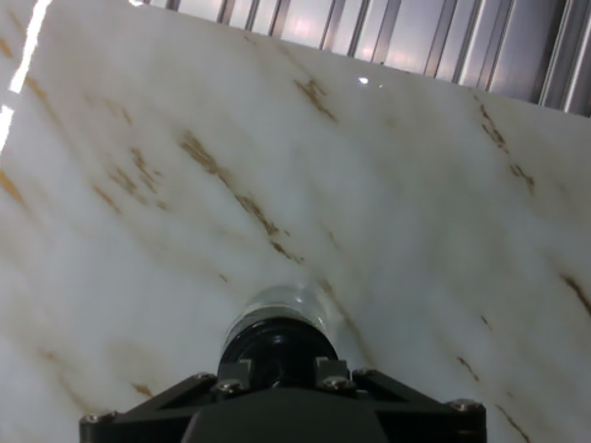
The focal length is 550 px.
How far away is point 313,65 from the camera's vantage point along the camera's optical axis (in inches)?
16.17

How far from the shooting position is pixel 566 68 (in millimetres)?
410

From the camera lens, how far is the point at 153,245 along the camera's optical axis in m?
0.413

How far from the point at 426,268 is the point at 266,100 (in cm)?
17.1

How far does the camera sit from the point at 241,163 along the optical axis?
0.412 meters

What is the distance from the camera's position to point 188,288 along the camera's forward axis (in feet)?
1.355

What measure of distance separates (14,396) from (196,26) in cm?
30.6

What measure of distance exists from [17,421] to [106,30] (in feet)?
0.976

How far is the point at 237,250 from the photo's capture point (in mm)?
412

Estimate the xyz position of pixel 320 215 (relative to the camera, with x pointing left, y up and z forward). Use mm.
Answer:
(-19, 4, 411)

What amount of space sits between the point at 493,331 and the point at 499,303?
0.021 m

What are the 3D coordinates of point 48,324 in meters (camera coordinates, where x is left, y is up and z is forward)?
(0.183, -0.076, 0.415)

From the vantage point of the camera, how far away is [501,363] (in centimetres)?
40.8

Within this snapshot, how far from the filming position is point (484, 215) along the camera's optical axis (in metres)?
0.408

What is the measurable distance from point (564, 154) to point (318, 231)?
187 mm

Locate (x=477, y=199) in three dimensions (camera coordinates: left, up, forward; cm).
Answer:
(-13.3, 1.6, 40.8)

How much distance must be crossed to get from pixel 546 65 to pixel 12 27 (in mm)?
396

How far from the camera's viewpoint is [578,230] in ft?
1.334
